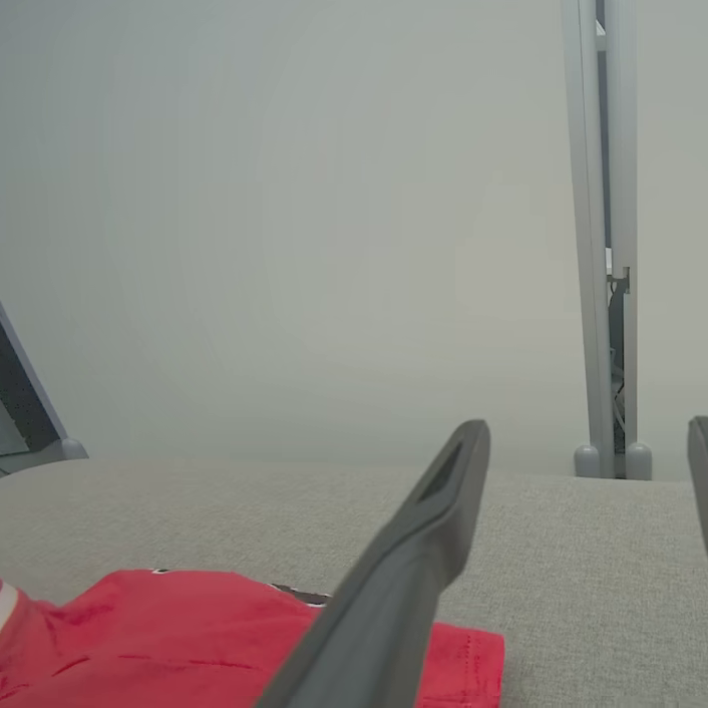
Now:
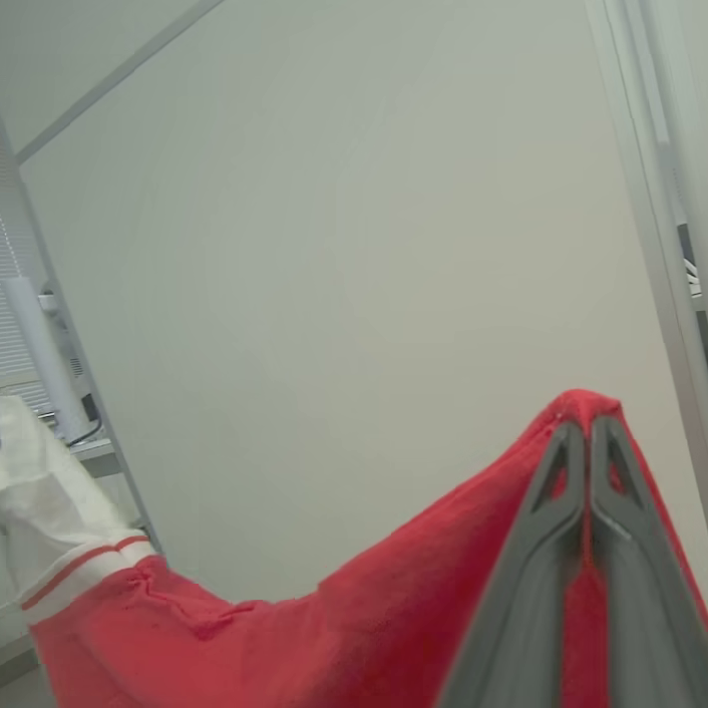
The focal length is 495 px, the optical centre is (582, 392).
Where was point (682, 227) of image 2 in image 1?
out of view
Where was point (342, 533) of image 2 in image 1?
[177, 248]
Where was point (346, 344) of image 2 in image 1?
[195, 23]
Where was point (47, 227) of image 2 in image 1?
out of view
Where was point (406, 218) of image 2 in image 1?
out of view
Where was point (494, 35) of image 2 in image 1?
out of view
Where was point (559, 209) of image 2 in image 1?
out of view
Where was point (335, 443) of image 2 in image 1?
[173, 143]
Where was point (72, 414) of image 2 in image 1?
out of view
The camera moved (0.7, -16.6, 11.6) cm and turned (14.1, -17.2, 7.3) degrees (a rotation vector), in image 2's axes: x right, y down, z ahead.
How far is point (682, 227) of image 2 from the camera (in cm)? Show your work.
Match in image 1: out of view, so can't triangulate
Estimated depth ≈ 47.4 cm
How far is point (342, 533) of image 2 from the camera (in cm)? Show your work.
Match in image 1: (177, 248)
Lens distortion: too large to triangulate
Estimated depth ≈ 75.0 cm
